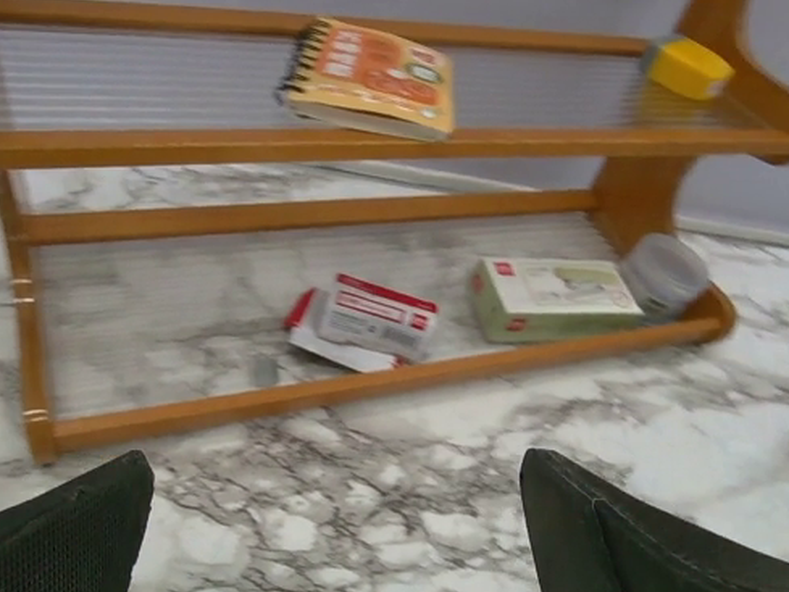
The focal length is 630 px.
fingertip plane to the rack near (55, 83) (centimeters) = 21.1
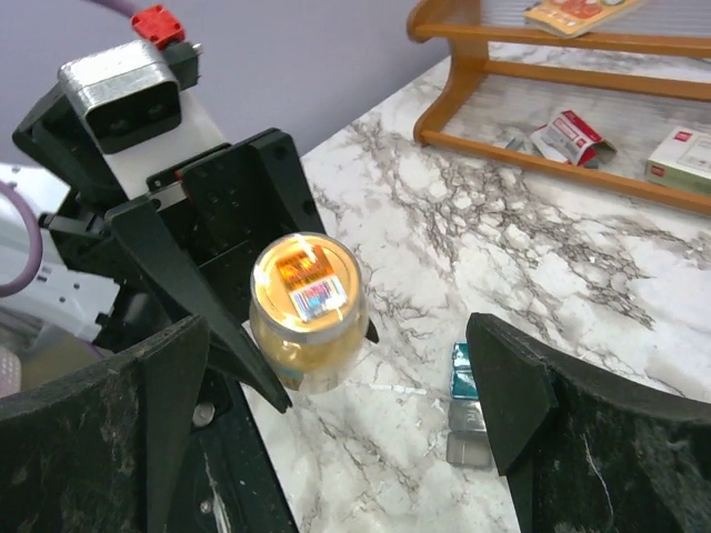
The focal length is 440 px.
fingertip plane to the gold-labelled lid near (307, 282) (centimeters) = 1.4
